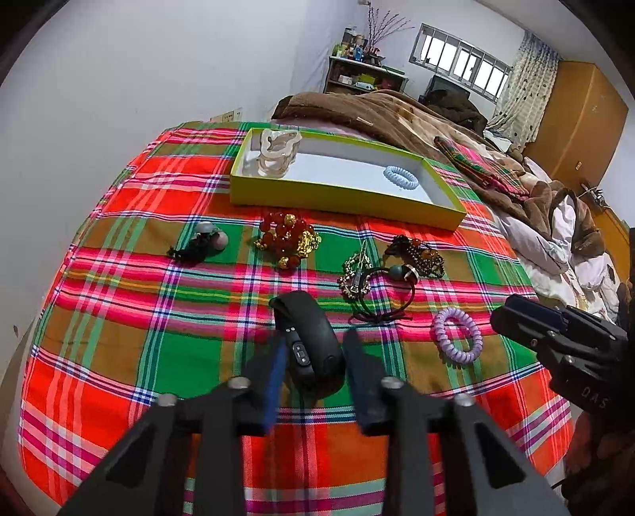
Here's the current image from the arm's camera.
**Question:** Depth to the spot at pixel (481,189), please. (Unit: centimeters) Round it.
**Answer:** 51cm

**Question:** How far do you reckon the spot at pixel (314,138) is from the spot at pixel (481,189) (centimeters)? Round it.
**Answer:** 49cm

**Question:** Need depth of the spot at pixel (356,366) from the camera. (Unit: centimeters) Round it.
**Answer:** 9cm

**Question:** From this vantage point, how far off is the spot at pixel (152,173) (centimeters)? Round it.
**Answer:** 24cm

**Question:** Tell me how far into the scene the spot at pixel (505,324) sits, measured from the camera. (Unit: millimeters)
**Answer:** 121mm

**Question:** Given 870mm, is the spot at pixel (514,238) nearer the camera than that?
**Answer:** yes

